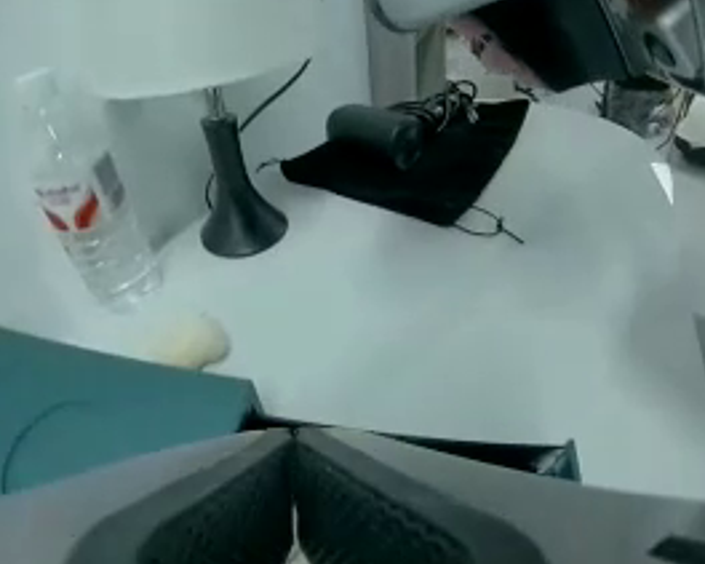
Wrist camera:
Tell me the distance from the camera to pixel column 70, row 180. Answer in cm.
=> 24.7cm.
Pixel column 89, row 215 is how far from the camera, in cm?
=> 26.9cm.
Relative to pixel column 17, row 442, how far back does pixel column 543, row 284 sit, in cm?
=> 17.6cm.
Tell me how far into the scene pixel column 511, row 340 sits, measured from the camera. Answer in cm.
=> 32.3cm.
How far is pixel column 153, row 151 beyond pixel column 20, row 212 as seen from the camera, in cm?
=> 13.0cm.
What's the spatial distance between pixel column 543, row 284 and pixel column 17, row 442, in cm?
=> 42.5cm.
need distance pixel column 20, row 212 to pixel column 89, row 215
Answer in cm.
=> 6.9cm.
